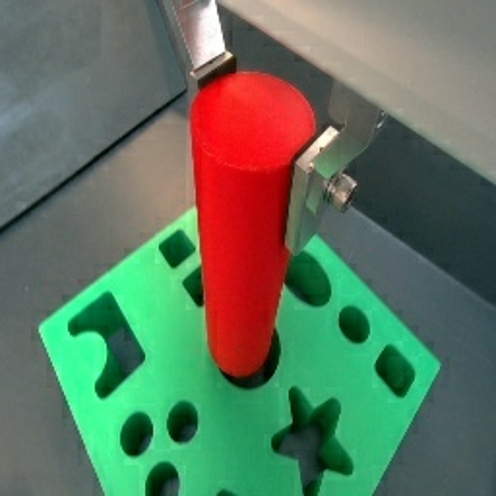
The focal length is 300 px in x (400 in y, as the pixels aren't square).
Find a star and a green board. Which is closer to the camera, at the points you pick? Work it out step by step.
Star: pixel (310, 438), depth ~ 25.5 cm
Green board: pixel (154, 413), depth ~ 21.3 cm
Depths: 21.3 < 25.5
Closer to the camera: green board
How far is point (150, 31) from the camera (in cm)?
45.1
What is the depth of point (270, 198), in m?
0.115
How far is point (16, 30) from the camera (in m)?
0.357
